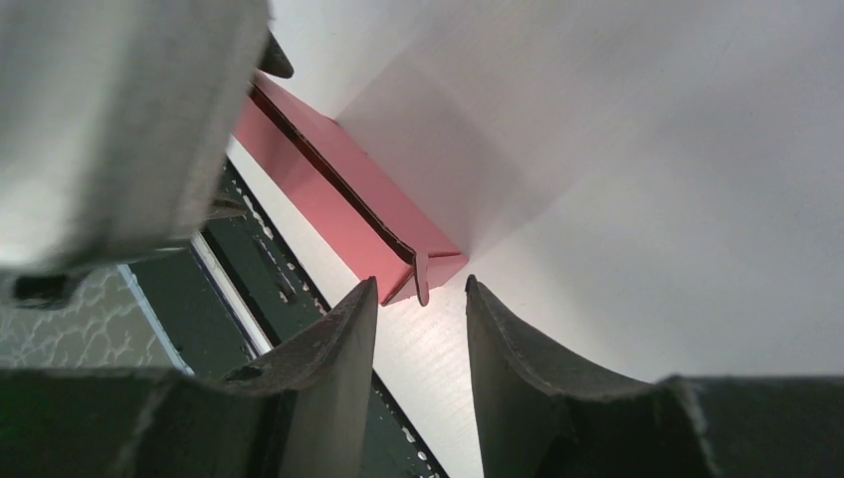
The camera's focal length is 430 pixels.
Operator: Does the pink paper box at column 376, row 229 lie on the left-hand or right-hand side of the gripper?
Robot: left
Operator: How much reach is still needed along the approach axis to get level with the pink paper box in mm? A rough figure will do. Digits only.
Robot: 34
